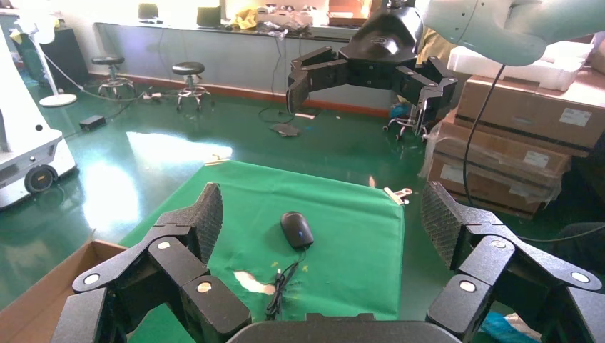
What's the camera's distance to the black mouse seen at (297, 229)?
approximately 68.1 cm
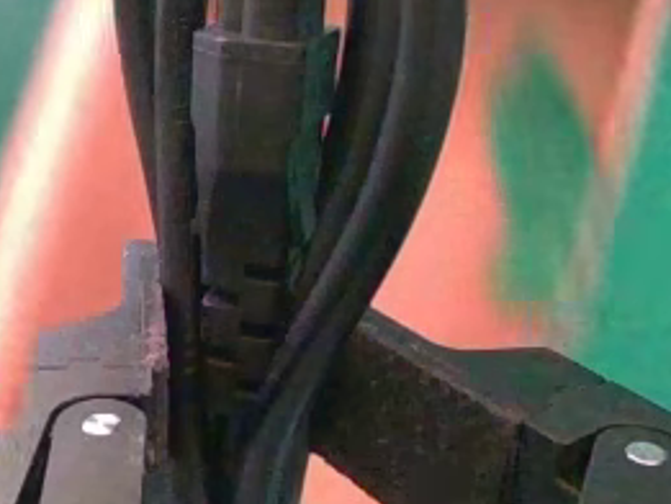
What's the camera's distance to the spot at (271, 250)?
approximately 13.5 cm
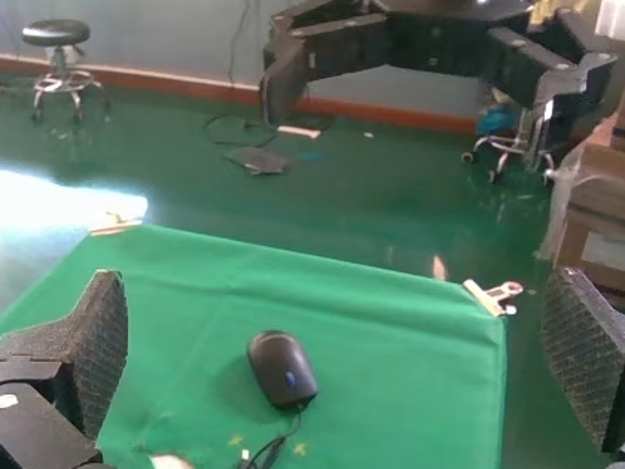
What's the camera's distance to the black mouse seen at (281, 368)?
approximately 67.6 cm
